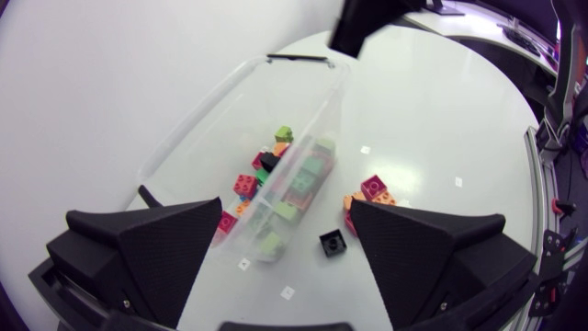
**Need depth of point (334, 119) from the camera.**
Estimated at 11.2 in.

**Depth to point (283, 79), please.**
Around 13.2 in.

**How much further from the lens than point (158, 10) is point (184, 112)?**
Roughly 7.0 in.

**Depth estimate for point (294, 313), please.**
Estimated at 9.0 in.

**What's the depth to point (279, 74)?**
Maybe 13.0 in.

